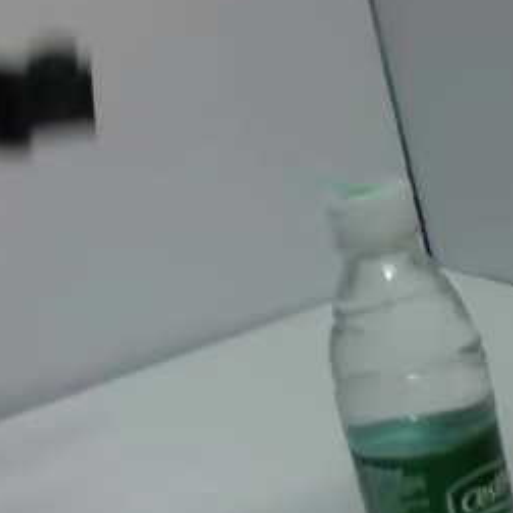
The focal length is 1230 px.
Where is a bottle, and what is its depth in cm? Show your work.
Pixel: (414, 385)
Endpoints: (344, 426), (491, 396)
Span in pixels = √((491 − 344)² + (426 − 396)²) = 150 px
True span ≈ 5.7 cm
Distance from the camera = focal length × true span / span in pixels = 1230 × 5.7 / 150 = 46.7 cm
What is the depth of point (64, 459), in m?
0.79
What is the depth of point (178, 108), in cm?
91.0
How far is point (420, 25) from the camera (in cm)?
89.7
